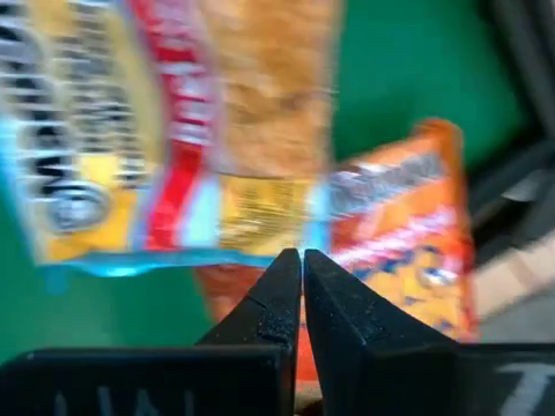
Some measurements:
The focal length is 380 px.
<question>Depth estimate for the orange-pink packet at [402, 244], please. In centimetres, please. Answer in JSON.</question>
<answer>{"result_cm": 16.6}</answer>
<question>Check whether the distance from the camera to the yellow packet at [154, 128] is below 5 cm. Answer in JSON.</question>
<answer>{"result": false}</answer>
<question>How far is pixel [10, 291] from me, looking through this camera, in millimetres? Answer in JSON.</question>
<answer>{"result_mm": 204}</answer>
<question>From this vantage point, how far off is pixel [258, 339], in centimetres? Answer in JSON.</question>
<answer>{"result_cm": 6.0}</answer>
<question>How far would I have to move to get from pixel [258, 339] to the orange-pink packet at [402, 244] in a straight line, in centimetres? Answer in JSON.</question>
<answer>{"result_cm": 12.1}</answer>
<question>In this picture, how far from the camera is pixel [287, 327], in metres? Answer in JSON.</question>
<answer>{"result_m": 0.064}</answer>
